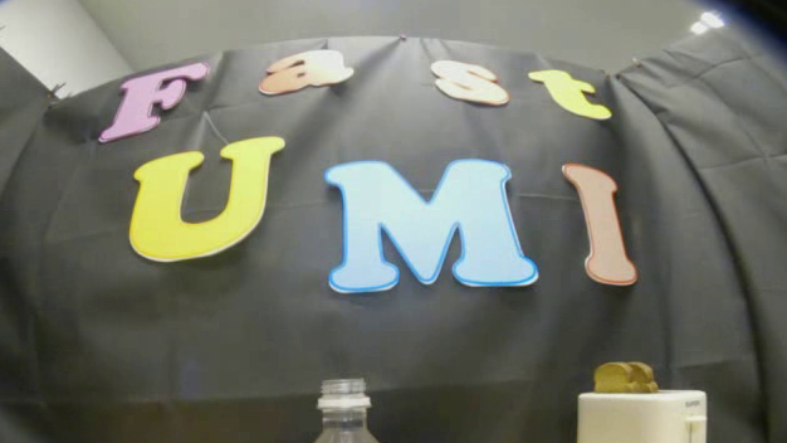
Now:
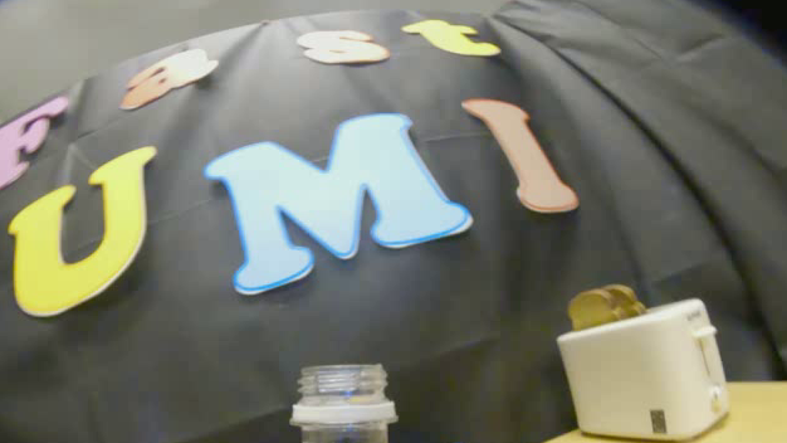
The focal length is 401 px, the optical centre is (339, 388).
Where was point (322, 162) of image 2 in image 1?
[427, 194]
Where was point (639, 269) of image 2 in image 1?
[670, 352]
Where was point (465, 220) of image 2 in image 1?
[532, 276]
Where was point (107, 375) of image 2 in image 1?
[195, 329]
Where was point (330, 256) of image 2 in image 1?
[413, 278]
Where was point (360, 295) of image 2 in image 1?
[429, 317]
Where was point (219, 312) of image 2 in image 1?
[309, 300]
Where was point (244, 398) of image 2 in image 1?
[309, 377]
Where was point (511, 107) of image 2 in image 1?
[604, 177]
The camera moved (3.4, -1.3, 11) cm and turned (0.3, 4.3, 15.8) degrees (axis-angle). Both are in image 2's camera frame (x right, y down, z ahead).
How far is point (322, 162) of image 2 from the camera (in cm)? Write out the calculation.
In image 1: (427, 194)
Lens distortion: too large to triangulate
Depth ~ 58.8 cm
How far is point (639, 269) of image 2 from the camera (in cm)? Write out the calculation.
In image 1: (670, 352)
Lens distortion: too large to triangulate
Depth ~ 60.6 cm
